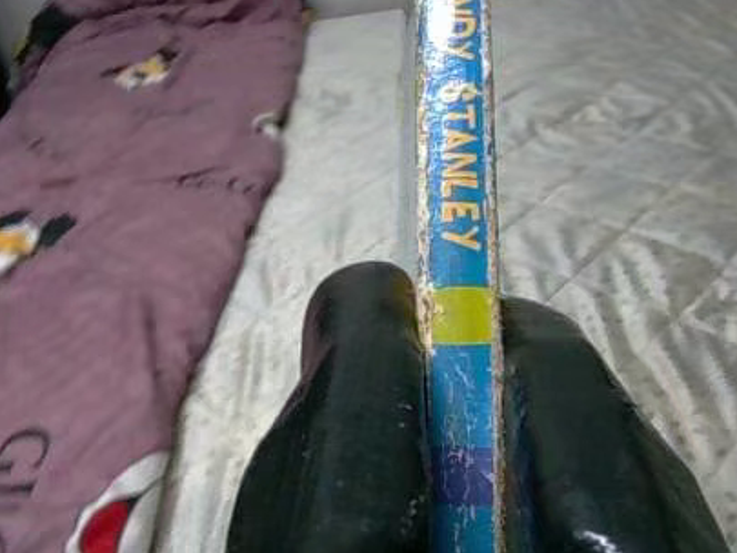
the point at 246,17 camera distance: 1247 millimetres
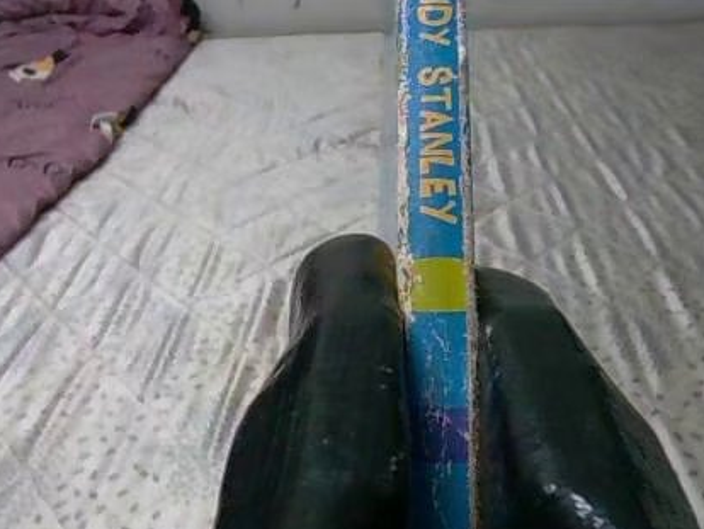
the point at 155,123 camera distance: 1084 millimetres
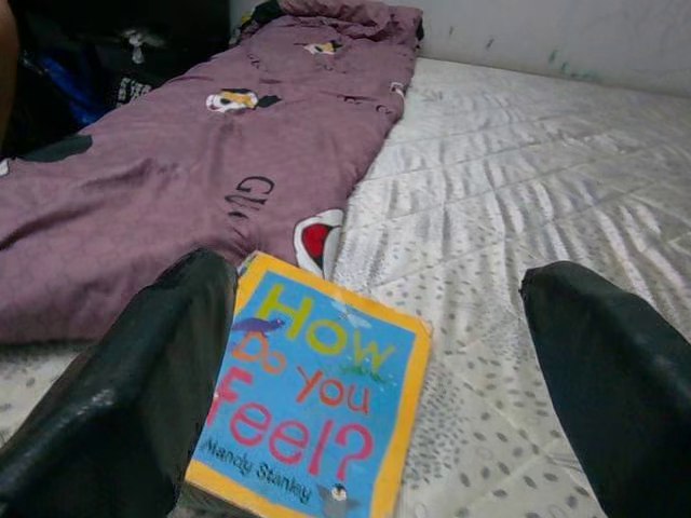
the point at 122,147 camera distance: 558 millimetres
